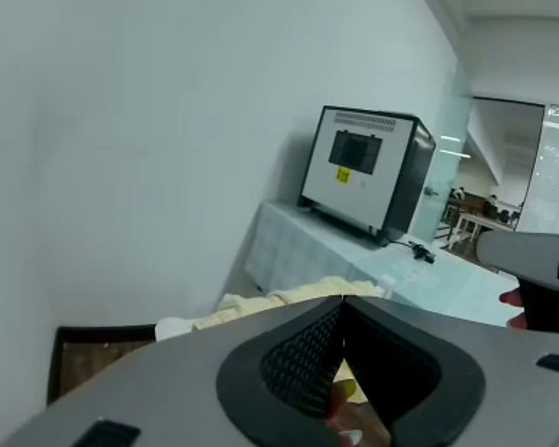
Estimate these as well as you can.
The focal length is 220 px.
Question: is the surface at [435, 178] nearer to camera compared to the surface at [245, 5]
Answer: no

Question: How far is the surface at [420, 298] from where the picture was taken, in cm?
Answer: Close to 47.1 centimetres.

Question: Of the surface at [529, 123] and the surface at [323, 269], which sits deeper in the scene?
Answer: The surface at [529, 123] lies farther out.

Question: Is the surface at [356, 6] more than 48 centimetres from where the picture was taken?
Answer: yes

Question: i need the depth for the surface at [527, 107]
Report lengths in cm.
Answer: About 121.3 centimetres from the camera.

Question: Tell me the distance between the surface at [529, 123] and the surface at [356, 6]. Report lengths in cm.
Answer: About 268.0 centimetres.

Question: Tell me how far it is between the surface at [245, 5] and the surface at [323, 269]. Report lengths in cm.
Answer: Best guess: 104.3 centimetres.

